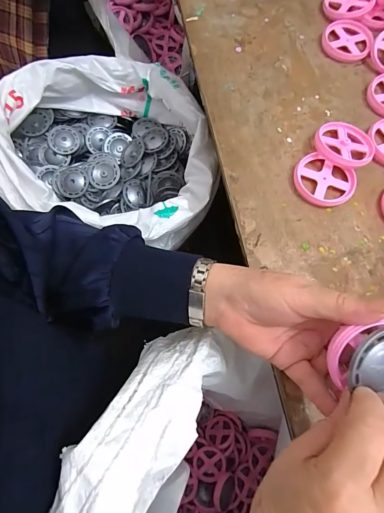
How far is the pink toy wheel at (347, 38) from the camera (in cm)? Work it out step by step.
Opposite edges: (321, 40), (373, 40)
Actual size ≈ 7.0 cm
Size in the image = 373 - 321 = 52 px
Focal length ≈ 320 px
Depth = focal length × actual size / size in the image = 320 × 7.0 / 52 = 43.1 cm
